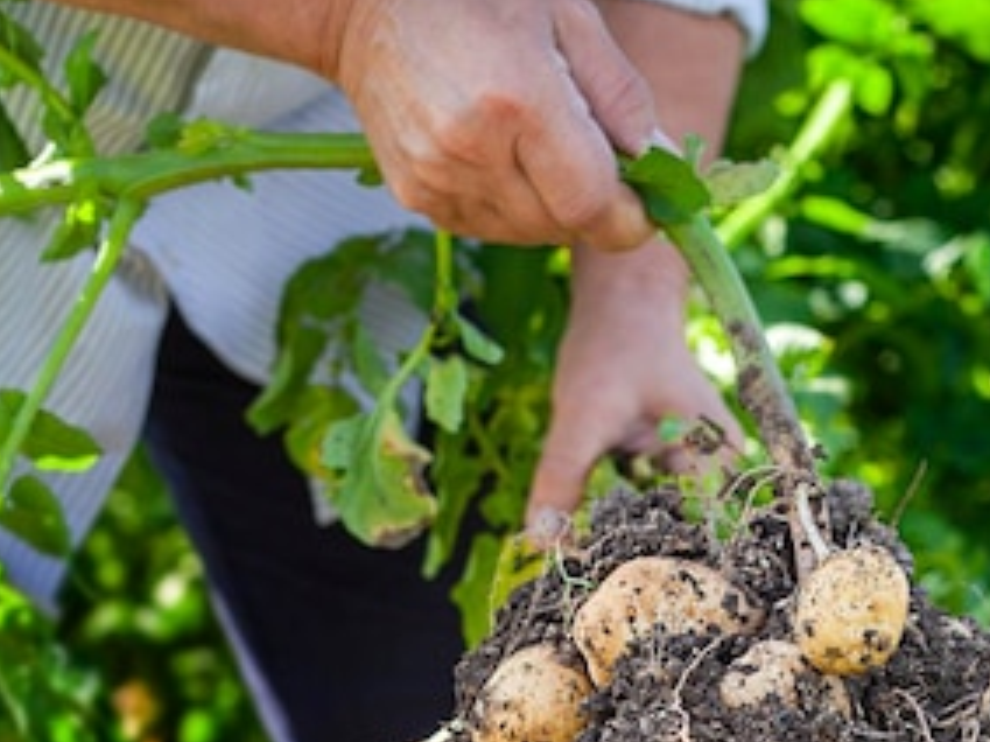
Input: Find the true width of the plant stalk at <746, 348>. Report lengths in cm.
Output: 1.1cm
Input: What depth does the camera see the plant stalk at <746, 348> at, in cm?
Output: 119.4cm
